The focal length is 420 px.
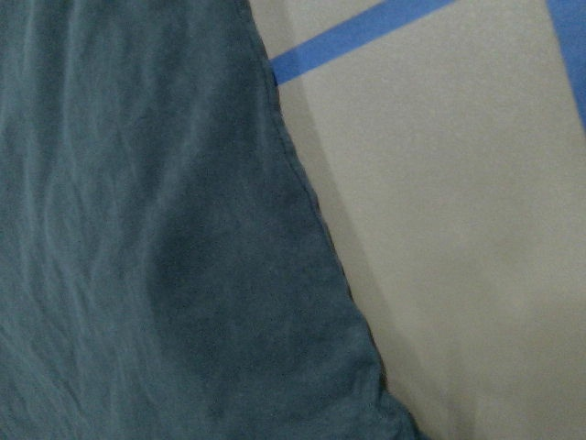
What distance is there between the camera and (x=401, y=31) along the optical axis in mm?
136

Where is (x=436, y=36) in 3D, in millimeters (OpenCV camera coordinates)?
(44, -57, 131)

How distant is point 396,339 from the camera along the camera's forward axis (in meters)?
0.154

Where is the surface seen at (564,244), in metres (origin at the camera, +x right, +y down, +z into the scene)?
(0.080, 0.008, 0.125)

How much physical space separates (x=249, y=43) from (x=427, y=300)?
11.2 cm

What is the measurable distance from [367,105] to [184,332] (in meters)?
0.124

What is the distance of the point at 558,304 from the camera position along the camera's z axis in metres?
0.128

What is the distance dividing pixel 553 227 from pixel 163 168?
0.144 m

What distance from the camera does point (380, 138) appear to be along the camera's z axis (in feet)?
0.475

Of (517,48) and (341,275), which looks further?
(341,275)

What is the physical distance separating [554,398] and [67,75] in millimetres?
236

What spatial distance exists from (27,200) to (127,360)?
103 mm

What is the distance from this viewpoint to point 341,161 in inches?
6.00

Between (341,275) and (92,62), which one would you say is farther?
(92,62)

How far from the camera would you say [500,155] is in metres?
0.129

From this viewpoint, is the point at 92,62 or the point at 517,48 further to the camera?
the point at 92,62

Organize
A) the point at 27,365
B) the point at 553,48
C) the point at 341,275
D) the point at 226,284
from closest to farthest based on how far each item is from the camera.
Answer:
the point at 553,48 → the point at 341,275 → the point at 226,284 → the point at 27,365

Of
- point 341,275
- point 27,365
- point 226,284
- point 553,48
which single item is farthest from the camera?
point 27,365

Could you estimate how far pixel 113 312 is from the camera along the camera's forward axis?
0.210 meters

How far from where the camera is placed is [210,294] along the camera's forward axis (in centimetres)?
18.1

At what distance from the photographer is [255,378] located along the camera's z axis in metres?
0.180

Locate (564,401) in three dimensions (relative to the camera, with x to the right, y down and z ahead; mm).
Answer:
(85, 57, 132)
